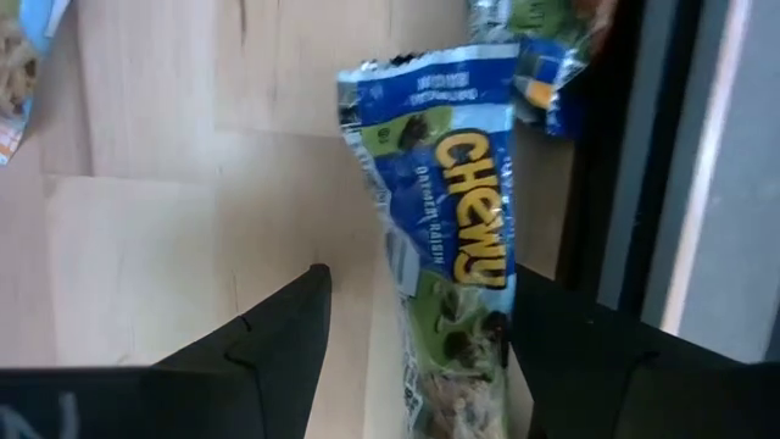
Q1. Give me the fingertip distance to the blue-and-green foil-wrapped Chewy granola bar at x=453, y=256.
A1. 2.6 centimetres

